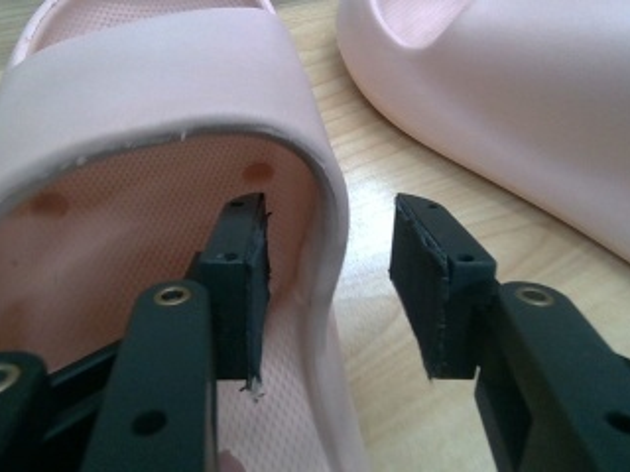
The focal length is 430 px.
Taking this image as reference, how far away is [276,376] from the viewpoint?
0.12 meters

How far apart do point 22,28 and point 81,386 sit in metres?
0.18

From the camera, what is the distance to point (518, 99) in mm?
152

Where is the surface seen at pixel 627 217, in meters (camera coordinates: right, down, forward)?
(0.116, -0.007, 0.161)

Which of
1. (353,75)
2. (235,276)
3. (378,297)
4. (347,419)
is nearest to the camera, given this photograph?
(235,276)

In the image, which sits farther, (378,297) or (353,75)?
(353,75)

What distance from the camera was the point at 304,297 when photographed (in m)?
0.12

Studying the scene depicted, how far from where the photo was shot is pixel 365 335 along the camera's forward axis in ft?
0.48

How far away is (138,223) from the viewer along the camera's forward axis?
128mm

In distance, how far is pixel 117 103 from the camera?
75 millimetres

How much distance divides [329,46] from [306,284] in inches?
5.40

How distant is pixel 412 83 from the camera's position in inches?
6.51

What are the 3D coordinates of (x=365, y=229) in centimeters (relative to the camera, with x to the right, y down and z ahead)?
(1.9, -0.3, 16.6)

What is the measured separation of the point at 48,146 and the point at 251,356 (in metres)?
0.05

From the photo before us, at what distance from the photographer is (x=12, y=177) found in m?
0.07

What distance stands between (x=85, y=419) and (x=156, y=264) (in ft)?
0.24

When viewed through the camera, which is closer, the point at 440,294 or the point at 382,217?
the point at 440,294

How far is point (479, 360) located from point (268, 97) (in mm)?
64

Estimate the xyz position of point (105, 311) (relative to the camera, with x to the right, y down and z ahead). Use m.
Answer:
(-0.060, 0.022, 0.119)

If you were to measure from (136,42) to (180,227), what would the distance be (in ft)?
0.20

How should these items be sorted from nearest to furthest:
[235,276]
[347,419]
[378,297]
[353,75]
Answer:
[235,276], [347,419], [378,297], [353,75]

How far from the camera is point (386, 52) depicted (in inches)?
6.50
